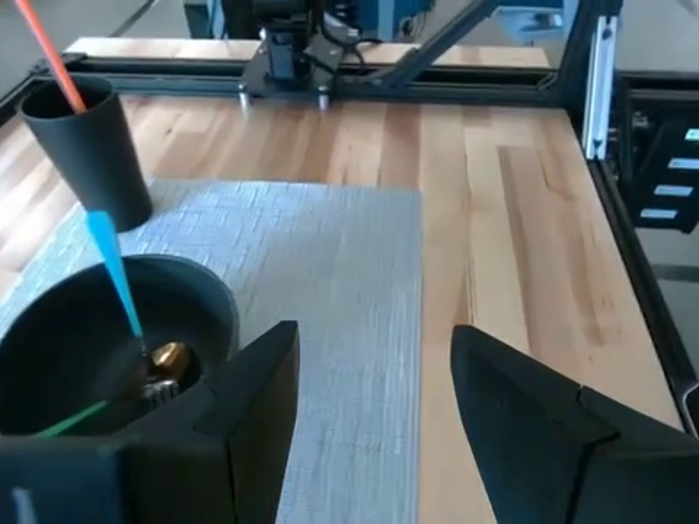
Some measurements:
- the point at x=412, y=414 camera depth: 33 centimeters
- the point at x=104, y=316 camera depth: 34 centimeters
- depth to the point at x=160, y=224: 47 centimeters
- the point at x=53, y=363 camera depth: 32 centimeters
